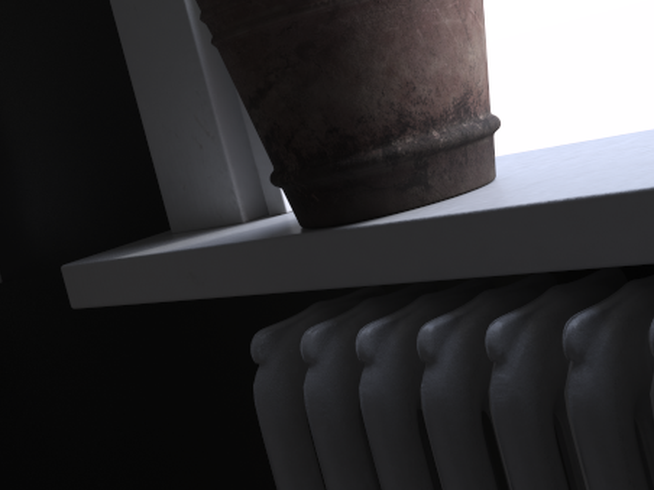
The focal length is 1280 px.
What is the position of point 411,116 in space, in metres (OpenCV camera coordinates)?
(0.09, -0.14, 1.39)

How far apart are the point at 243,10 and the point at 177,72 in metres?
0.44

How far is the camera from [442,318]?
50.2 inches

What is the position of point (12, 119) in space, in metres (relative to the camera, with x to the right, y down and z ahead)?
(-0.61, -0.25, 2.46)

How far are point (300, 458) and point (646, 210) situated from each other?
1.72 ft

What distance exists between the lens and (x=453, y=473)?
49.4 inches

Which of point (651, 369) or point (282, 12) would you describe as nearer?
point (651, 369)

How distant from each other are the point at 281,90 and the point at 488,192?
9.8 inches

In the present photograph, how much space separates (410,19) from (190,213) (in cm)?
62

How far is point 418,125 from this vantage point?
4.56 ft

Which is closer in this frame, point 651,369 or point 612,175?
point 651,369

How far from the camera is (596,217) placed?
1162 mm

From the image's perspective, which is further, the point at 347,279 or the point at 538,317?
the point at 347,279

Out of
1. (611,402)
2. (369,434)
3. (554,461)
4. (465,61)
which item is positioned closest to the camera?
(611,402)

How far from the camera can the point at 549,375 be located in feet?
3.95

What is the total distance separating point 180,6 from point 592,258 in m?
0.81

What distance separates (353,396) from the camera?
1.39 metres

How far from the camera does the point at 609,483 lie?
3.69 feet

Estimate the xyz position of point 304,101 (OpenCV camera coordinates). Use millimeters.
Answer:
(-24, -156, 1390)

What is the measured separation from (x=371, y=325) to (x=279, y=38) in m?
0.32

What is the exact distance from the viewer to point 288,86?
54.8 inches

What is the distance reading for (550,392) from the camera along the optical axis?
120 centimetres

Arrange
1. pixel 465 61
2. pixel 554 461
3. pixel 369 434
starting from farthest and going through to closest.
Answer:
pixel 465 61, pixel 369 434, pixel 554 461
